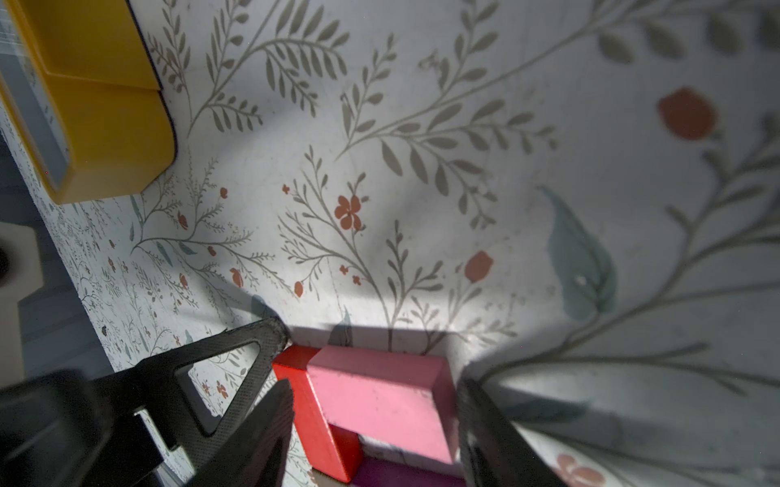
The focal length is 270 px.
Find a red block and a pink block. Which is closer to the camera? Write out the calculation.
Red block: at (331, 445), depth ≈ 12.9 cm
Pink block: at (386, 394), depth ≈ 9.6 cm
Comparison: 9.6 < 12.9
Answer: pink block
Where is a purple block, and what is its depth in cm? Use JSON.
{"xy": [394, 470], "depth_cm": 12.5}
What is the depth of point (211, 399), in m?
0.252
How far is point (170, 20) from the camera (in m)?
0.123
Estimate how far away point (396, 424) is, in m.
0.098
